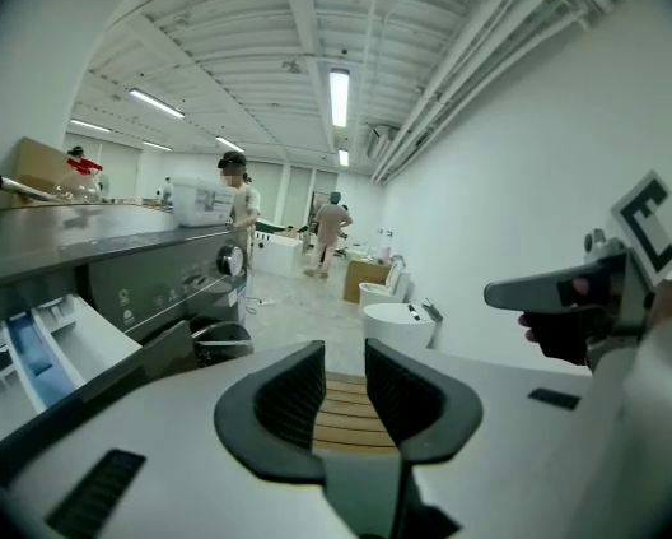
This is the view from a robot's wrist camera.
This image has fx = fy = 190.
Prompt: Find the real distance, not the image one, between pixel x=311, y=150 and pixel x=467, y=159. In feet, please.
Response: 12

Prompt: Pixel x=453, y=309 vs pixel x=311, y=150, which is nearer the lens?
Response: pixel x=453, y=309

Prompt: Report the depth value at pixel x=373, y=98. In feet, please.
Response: 6

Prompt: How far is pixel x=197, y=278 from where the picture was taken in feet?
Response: 1

